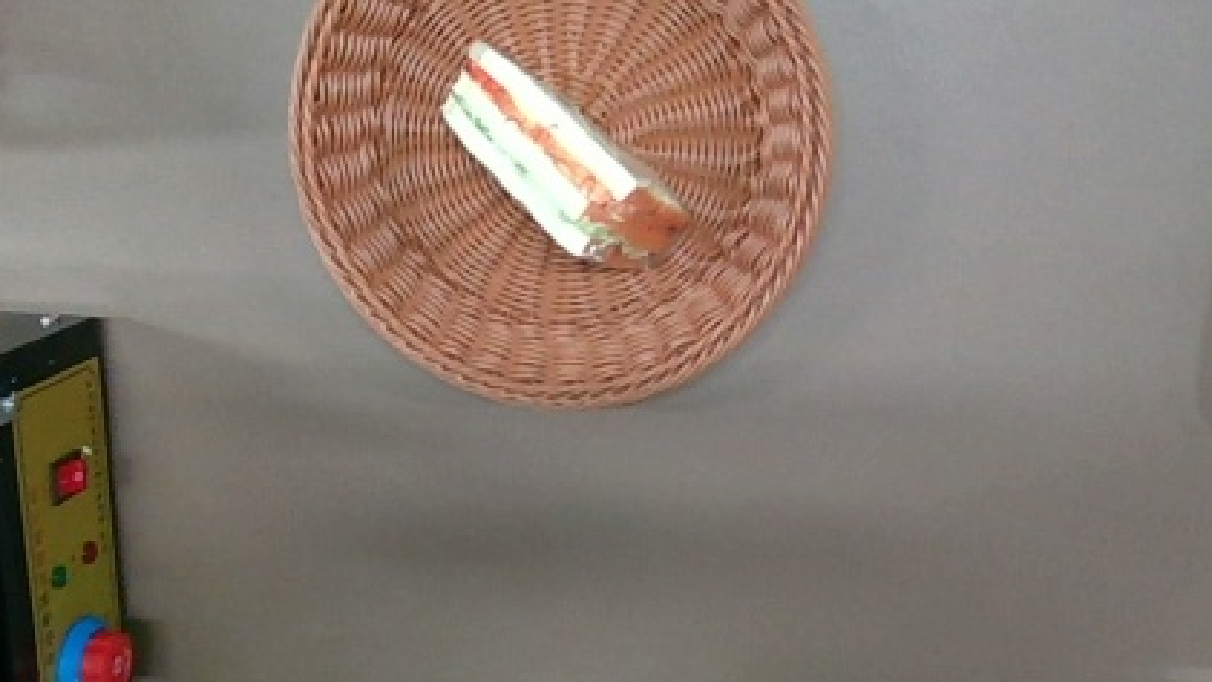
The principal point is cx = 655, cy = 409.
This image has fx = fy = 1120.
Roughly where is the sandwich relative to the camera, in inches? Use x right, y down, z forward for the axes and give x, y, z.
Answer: -1.8, -5.0, 21.9
